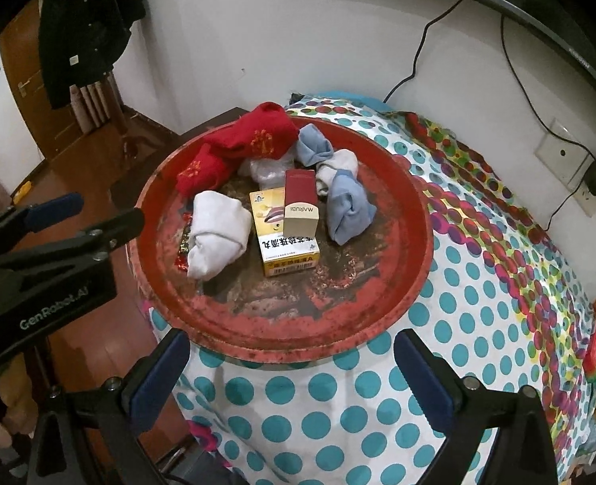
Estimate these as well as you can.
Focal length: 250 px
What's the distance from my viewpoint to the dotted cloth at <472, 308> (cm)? 21.9 centimeters.
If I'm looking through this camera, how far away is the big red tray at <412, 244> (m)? 0.246 meters.
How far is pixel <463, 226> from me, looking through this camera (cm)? 28.4 centimeters.
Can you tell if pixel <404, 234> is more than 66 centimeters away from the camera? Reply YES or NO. NO.
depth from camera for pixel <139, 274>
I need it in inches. 7.2 inches.
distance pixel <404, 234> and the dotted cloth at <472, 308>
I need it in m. 0.120 meters.
